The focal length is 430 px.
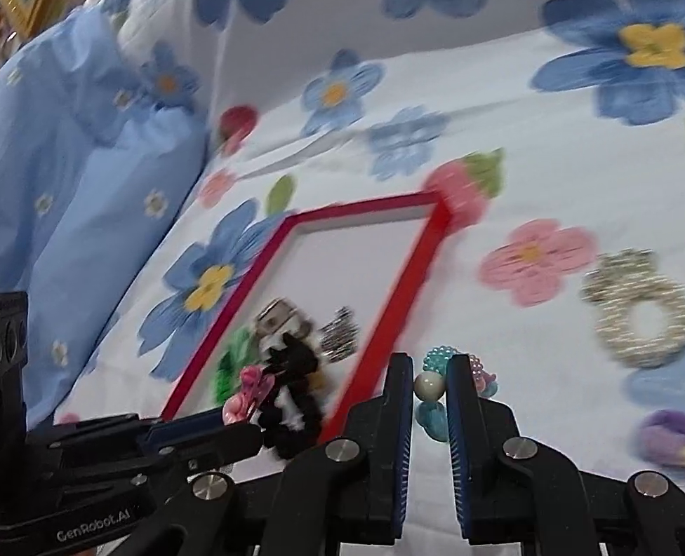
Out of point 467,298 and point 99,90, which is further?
point 99,90

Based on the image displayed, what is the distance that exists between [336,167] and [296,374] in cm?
32.6

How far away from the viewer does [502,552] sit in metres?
0.16

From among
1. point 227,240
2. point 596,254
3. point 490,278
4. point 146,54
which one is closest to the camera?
point 596,254

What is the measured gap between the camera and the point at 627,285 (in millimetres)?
216

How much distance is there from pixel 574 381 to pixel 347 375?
0.17 meters

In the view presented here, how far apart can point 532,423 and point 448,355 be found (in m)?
0.12

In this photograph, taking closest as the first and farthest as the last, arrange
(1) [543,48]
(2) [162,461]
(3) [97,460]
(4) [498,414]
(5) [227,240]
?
(4) [498,414]
(2) [162,461]
(3) [97,460]
(1) [543,48]
(5) [227,240]

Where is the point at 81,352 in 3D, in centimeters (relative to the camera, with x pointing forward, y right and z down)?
(62.1, -44.2, 12.6)

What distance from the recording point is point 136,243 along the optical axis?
699 mm

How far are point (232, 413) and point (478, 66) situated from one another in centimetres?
45.6

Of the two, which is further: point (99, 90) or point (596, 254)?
point (99, 90)

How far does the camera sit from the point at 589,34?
0.37 metres

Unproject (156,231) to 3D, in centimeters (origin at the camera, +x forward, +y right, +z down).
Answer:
(72.0, -33.7, -7.8)

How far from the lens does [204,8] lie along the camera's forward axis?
589mm

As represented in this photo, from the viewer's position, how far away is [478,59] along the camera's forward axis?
45.5 cm

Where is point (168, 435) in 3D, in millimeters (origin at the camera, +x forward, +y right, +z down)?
(199, -92, 80)

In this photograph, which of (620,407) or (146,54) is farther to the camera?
(146,54)

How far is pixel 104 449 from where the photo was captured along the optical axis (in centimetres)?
19.6

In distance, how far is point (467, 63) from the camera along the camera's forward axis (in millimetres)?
462

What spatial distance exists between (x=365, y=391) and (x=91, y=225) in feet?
2.08

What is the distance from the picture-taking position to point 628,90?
0.31 metres

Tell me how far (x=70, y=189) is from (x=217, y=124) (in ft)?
1.16
